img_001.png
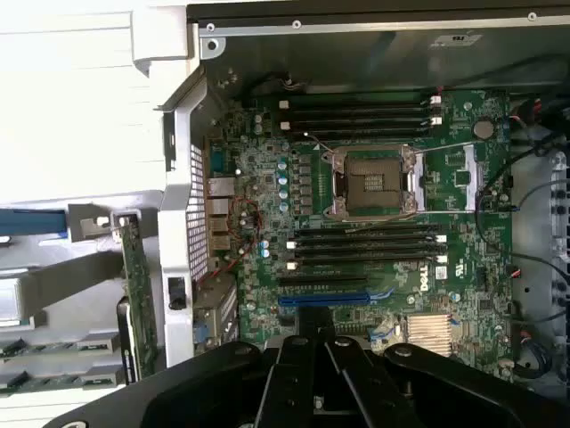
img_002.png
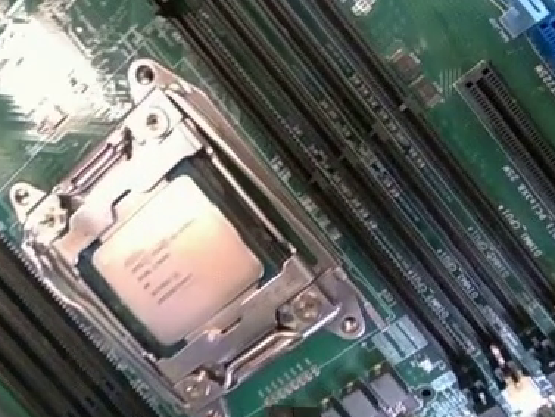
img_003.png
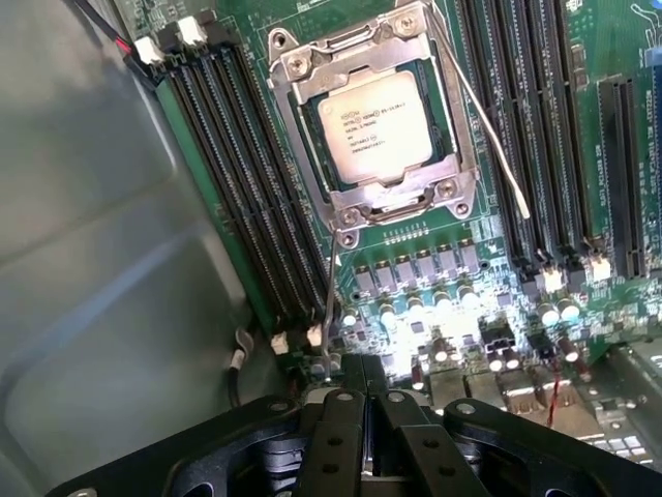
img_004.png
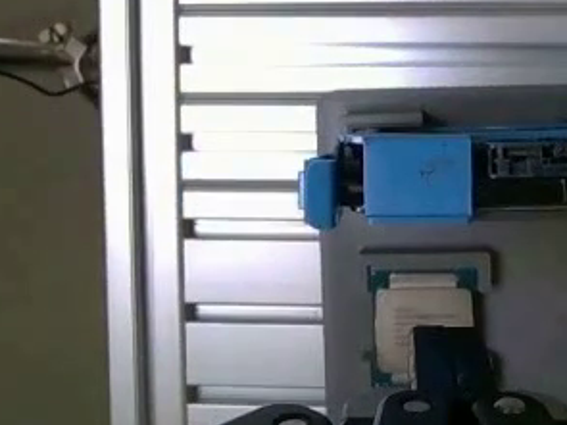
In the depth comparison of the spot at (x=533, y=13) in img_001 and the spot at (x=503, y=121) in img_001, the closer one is the spot at (x=533, y=13) in img_001.
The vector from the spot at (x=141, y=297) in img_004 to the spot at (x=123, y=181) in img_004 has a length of 56 millimeters.
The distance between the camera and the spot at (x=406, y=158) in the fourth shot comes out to 173 millimeters.
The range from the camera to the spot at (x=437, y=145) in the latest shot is 172 millimeters.
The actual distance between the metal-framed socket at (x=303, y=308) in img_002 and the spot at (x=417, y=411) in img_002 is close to 50 millimeters.
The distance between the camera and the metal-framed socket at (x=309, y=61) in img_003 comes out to 170 millimeters.
